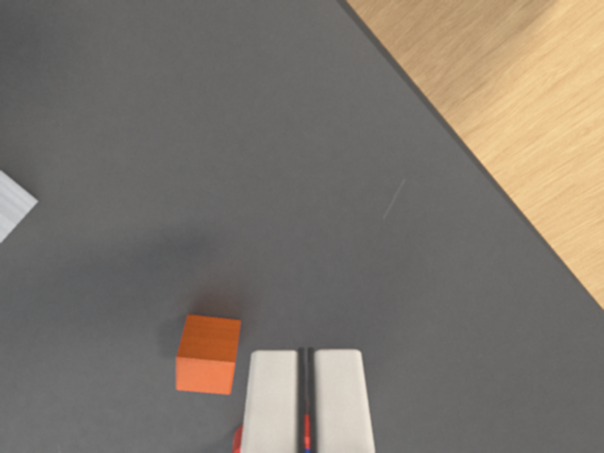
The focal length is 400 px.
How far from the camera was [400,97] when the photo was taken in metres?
0.163

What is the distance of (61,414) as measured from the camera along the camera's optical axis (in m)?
0.310

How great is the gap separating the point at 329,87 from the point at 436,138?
0.052 m

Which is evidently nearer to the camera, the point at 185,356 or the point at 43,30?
the point at 43,30

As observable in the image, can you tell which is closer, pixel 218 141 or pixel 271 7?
pixel 271 7

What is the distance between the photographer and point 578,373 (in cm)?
28.5

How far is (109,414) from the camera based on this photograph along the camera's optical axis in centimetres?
31.1

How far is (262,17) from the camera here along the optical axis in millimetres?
144

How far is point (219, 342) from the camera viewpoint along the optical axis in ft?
0.750

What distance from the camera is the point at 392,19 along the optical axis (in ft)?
3.023

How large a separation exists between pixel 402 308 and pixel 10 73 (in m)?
0.220

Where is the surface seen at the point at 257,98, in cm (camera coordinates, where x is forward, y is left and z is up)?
(16.2, 1.8, 5.1)

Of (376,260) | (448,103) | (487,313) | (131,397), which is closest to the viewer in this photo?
(376,260)

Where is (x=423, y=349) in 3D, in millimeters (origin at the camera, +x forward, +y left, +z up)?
(266, -80, -81)

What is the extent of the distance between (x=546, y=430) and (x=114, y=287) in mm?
356

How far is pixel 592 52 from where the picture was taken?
97.2 centimetres

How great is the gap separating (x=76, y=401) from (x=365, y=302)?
9.04 inches
